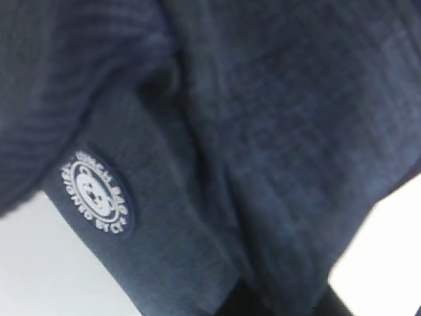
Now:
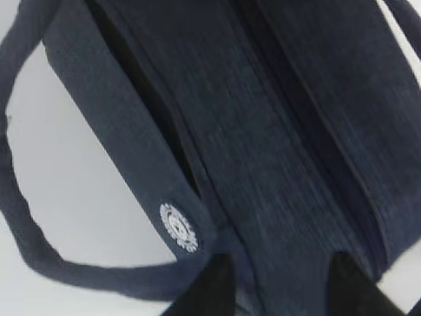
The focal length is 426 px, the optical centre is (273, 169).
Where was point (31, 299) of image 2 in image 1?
out of view
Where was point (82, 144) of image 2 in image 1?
out of view
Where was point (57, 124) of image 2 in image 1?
out of view
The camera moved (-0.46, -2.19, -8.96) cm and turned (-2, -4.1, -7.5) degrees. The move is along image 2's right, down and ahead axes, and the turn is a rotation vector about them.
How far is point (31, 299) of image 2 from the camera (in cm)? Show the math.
In image 1: out of view, so can't triangulate
Estimated depth ≈ 31.9 cm
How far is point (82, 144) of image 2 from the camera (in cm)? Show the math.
In image 1: out of view, so can't triangulate
Estimated depth ≈ 32.8 cm
